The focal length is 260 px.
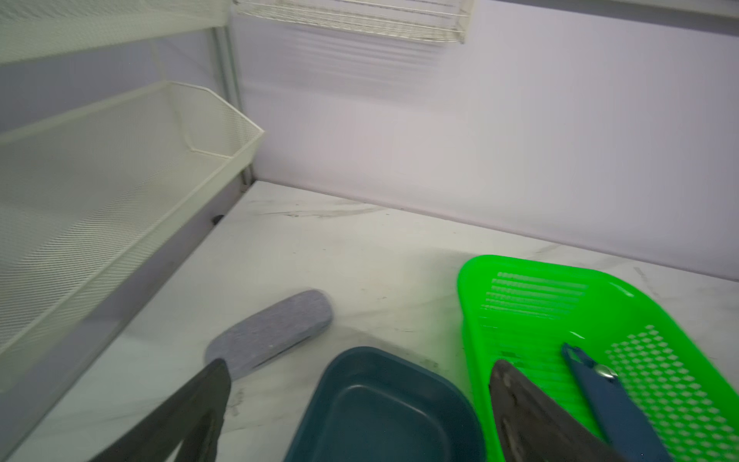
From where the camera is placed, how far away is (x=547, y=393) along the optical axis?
1.121ft

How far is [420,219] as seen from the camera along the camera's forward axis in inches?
22.48

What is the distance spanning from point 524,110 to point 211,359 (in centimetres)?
58.5

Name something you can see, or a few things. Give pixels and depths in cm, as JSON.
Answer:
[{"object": "teal tray", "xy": [384, 416], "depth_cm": 29.6}]

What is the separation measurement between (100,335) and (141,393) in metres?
0.108

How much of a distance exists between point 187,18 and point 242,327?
12.63 inches

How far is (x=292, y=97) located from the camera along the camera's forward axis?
1.708ft

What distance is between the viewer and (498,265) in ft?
1.217

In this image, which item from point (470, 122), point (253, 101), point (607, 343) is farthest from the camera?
point (253, 101)

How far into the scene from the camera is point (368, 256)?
47.7 centimetres

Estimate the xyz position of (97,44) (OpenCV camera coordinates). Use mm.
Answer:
(-199, -129, 194)

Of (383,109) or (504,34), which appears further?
(383,109)

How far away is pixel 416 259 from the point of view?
483mm

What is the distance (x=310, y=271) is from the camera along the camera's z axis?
43.9 centimetres

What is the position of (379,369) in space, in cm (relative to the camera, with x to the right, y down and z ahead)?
(1.8, 15.1, 29.6)

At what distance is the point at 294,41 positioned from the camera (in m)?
0.463

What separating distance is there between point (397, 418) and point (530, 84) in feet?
1.652

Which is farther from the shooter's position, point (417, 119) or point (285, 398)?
point (417, 119)
